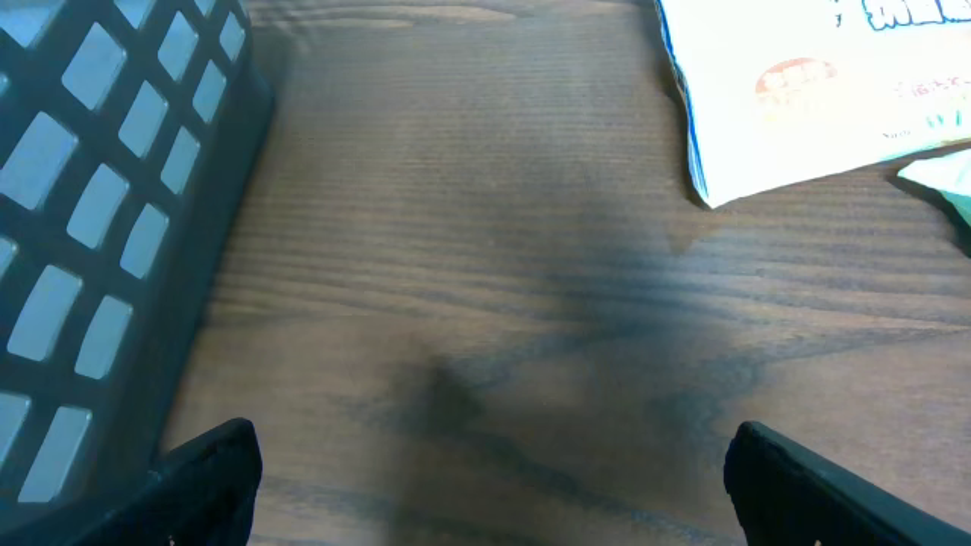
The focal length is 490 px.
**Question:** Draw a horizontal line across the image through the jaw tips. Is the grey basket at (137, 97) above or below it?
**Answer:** above

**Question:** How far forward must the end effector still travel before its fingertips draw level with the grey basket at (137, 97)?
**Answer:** 10.0 cm

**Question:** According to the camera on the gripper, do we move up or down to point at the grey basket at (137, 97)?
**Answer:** up

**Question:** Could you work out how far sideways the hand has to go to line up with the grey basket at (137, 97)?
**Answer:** left: 11.6 cm

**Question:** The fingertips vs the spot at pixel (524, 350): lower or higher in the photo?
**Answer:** lower

